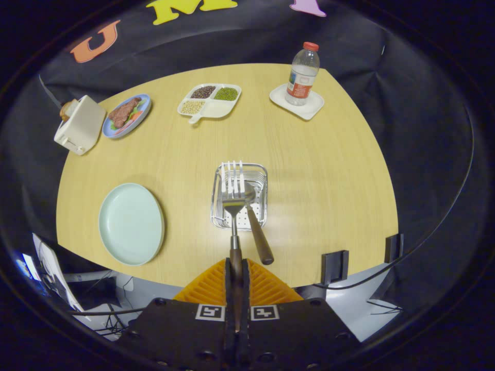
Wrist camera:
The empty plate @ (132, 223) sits 31 centimeters from the camera.
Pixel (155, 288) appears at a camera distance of 92 centimeters.
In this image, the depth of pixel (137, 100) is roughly 41 centimeters.
